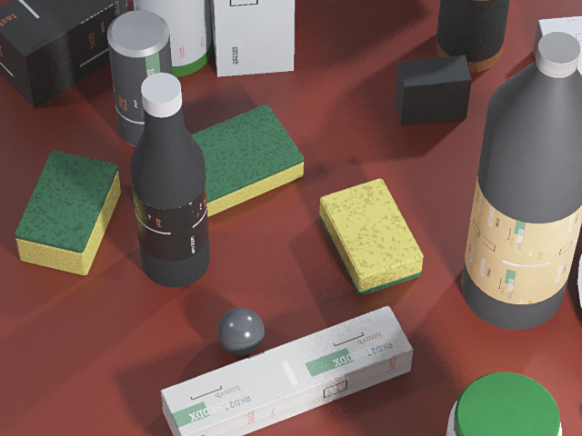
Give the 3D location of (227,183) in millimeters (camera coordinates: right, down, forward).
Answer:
(-55, -31, 1538)

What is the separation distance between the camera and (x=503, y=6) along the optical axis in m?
1.588

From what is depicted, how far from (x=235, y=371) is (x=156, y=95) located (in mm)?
239

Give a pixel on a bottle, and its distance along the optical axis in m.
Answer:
[169, 189], 1.393 m

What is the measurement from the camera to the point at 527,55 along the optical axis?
5.447 ft

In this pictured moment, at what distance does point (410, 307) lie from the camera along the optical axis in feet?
4.911

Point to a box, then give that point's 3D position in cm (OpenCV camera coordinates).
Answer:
(290,378), at (0.0, 12.9, 141.4)

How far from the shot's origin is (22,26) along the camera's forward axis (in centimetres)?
157.9

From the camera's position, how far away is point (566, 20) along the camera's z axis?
5.337 feet

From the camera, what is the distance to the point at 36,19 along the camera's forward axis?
62.38 inches

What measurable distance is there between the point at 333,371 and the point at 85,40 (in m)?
0.406

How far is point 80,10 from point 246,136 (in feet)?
0.627

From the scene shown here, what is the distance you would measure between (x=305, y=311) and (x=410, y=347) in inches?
4.29

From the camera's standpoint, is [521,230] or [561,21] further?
[561,21]

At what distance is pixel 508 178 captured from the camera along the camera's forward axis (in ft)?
4.350

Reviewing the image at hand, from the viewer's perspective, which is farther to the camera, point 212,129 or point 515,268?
point 212,129

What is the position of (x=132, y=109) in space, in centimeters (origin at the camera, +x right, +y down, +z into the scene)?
(-13.9, -9.5, 154.5)

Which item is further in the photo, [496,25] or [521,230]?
[496,25]

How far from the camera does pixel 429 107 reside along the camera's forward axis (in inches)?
62.80
